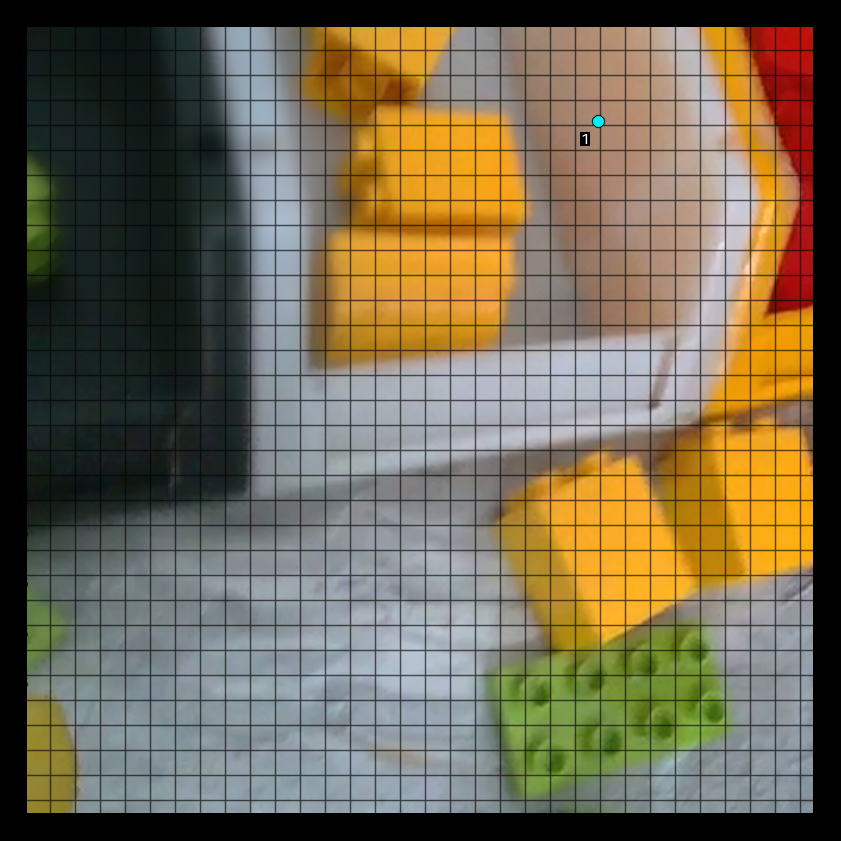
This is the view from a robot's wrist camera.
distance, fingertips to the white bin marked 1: 21.4 cm
